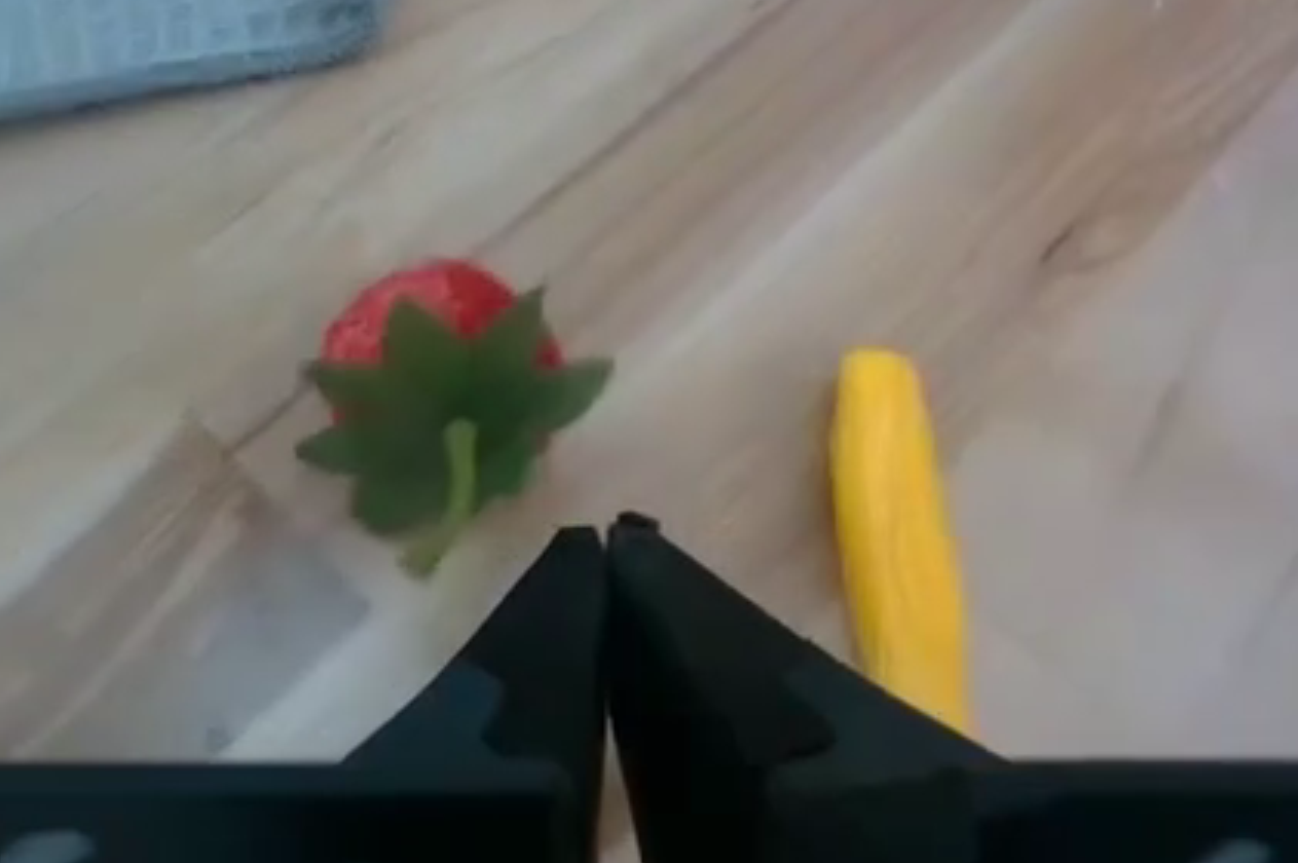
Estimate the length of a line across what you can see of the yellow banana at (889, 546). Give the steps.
Real span: about 1.5 cm
Endpoints: (839, 555), (952, 536)
Apparent span = sqrt((952 - 839)^2 + (555 - 536)^2) = 115 px
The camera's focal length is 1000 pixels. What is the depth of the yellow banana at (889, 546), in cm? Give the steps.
Distance from the camera = focal length * real span / apparent span = 1000 * 1.5 / 115 = 13.0 cm
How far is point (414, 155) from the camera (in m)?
0.172
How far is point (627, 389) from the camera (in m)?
0.152
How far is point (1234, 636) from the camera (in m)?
0.137
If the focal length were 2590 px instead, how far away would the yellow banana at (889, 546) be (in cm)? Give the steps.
Distance from the camera = focal length * real span / apparent span = 2590 * 1.5 / 115 = 33.8 cm
